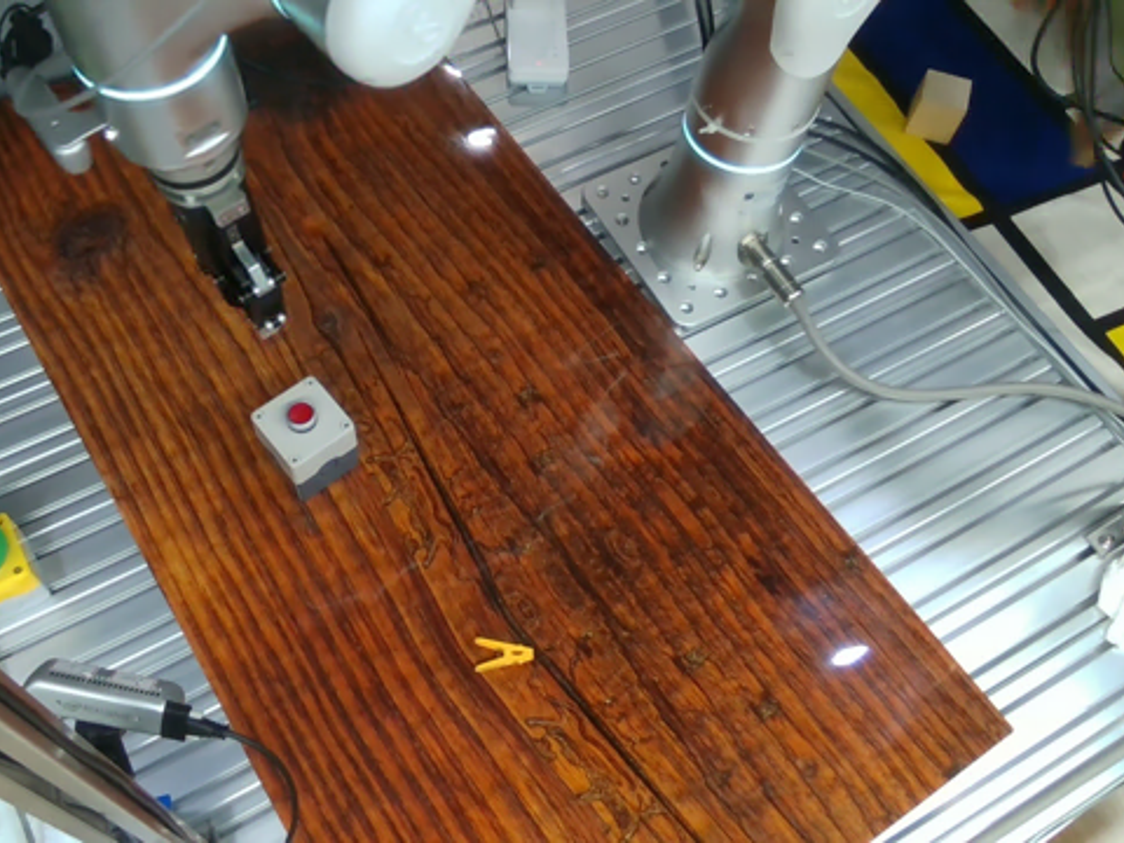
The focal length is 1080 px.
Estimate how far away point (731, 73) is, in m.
0.993
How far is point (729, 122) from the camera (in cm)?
103.3
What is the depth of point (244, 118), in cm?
75.2
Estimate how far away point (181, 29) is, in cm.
64.8
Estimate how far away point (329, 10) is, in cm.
59.9
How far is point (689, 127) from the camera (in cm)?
109.5
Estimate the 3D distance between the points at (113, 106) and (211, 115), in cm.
6.2
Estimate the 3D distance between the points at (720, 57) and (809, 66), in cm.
8.5
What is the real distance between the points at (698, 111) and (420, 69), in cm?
49.9
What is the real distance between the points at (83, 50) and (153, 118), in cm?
6.2
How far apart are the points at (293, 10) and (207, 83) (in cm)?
9.7
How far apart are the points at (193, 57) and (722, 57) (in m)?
0.533
